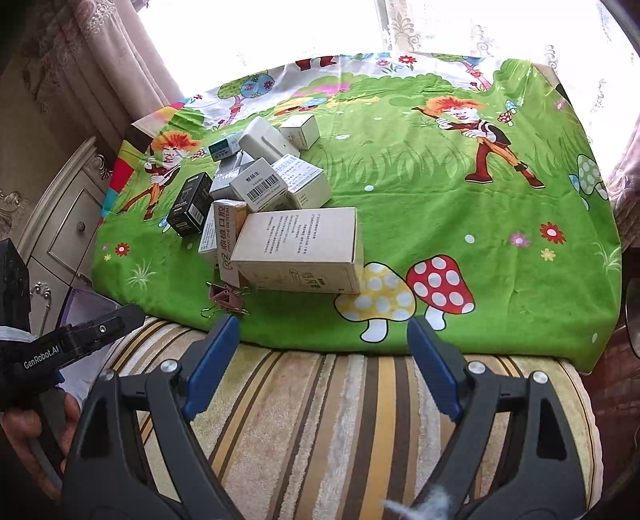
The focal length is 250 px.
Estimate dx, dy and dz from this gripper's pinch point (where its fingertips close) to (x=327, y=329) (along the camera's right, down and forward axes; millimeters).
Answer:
(2, 27, 57)

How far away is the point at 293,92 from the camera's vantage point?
51.6 cm

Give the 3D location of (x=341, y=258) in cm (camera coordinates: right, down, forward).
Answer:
(1.1, 0.7, 16.2)

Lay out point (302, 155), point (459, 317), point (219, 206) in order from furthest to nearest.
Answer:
1. point (302, 155)
2. point (219, 206)
3. point (459, 317)

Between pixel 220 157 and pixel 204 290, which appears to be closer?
pixel 204 290

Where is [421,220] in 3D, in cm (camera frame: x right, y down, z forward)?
(9.4, -2.7, 22.3)

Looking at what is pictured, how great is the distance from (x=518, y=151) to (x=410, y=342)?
329 millimetres

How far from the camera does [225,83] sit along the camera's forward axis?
0.563 meters

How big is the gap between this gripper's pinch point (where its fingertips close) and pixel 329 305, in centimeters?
7.0

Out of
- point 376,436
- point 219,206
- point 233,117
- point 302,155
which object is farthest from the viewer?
point 233,117

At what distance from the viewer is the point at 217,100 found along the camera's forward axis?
561mm

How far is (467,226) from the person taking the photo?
0.206 meters

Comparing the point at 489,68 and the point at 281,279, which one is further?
the point at 489,68

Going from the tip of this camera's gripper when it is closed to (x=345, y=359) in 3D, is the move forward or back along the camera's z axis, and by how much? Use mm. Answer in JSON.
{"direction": "forward", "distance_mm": 35}

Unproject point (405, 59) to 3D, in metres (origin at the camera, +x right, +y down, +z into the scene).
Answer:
(0.196, -0.459, 0.441)

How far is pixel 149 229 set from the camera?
13.18 inches

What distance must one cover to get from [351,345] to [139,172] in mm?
551

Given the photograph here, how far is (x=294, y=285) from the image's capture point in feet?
0.654

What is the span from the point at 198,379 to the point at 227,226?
0.513 ft

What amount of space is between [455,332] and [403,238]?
3.86 inches

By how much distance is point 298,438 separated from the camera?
0.106 m

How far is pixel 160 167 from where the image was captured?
0.443 metres

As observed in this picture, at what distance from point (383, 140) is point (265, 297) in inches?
10.03

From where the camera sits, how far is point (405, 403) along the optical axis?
0.114 meters

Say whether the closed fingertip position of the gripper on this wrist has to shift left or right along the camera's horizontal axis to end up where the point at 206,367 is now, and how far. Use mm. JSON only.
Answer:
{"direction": "left", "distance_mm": 43}

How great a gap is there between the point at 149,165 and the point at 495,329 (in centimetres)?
64.3
